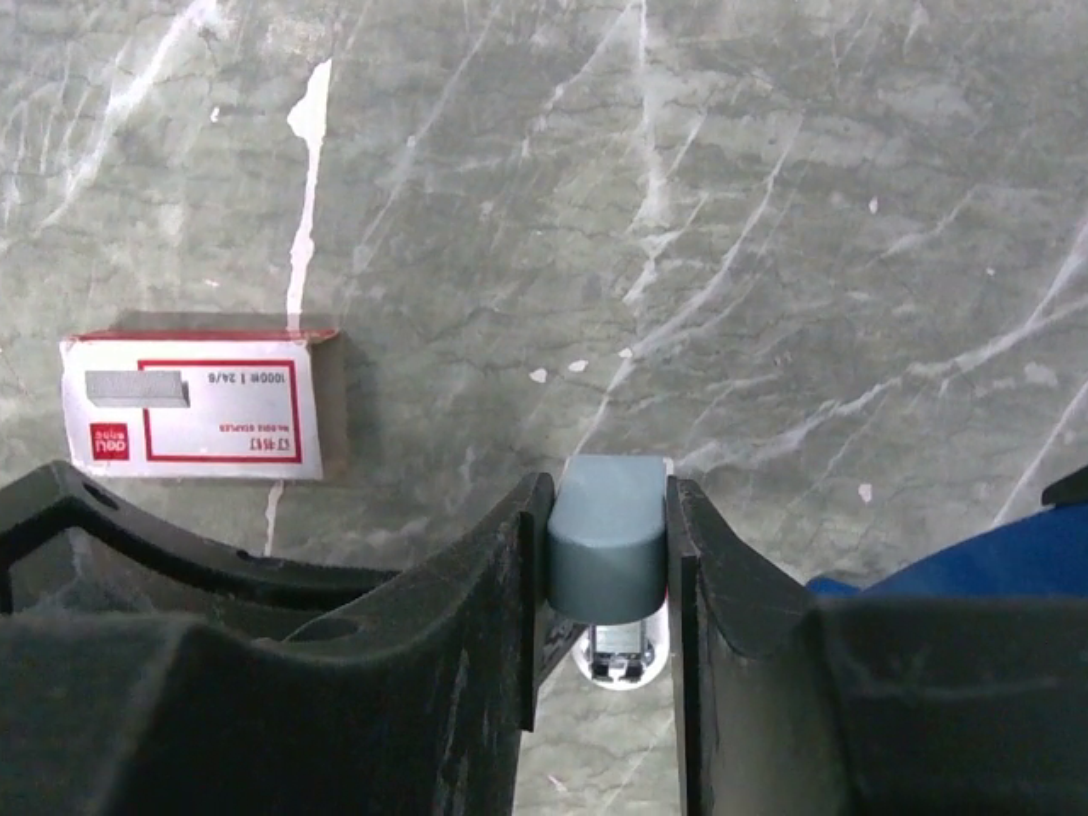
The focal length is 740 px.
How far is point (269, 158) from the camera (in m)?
0.20
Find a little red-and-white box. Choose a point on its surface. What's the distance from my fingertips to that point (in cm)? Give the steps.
Where the fingertips would meet: at (612, 497), depth: about 14.9 cm
Little red-and-white box: at (189, 403), depth: about 19.0 cm
Ahead = object depth - fingertip depth = 19.0 - 14.9 = 4.1 cm
Right of the fingertips: about -11.1 cm
Down from the fingertips: about -1.9 cm
Total distance = sqrt(ahead^2 + right^2 + down^2) = sqrt(4.1^2 + (-11.1)^2 + (-1.9)^2) = 12.0 cm
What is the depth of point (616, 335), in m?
0.20
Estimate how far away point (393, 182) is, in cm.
19.5
